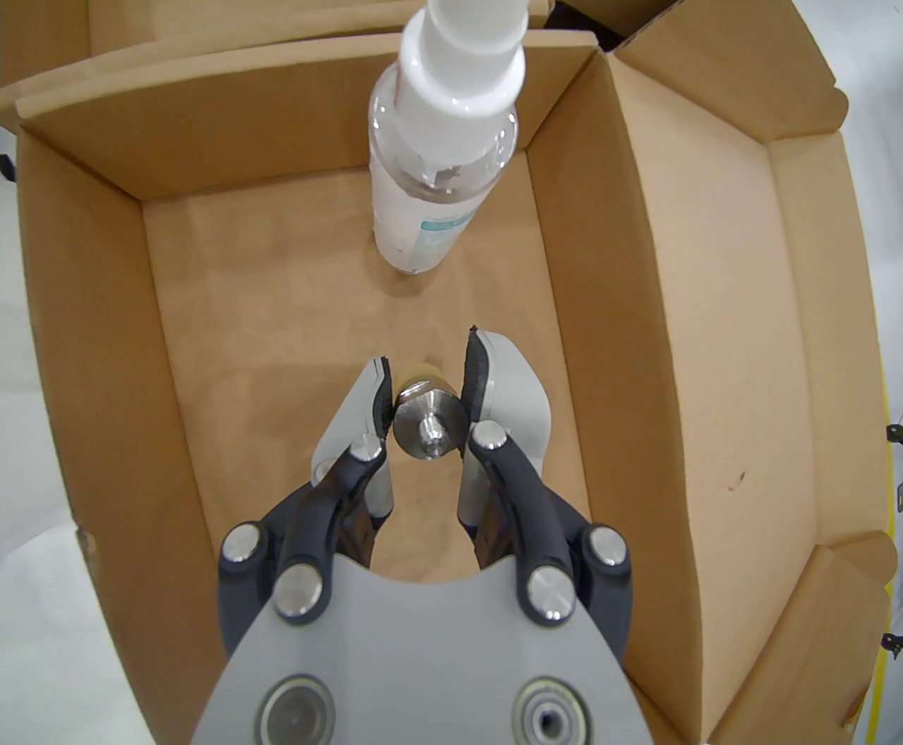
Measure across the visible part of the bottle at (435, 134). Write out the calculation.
Physical span ≈ 3.9 cm
Endpoints: (369, 131), (516, 139)
Apparent span = √((516 - 369)² + (139 - 131)²) = 147 px
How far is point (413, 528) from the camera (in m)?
0.183
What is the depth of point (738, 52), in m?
0.135
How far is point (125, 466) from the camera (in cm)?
12.6
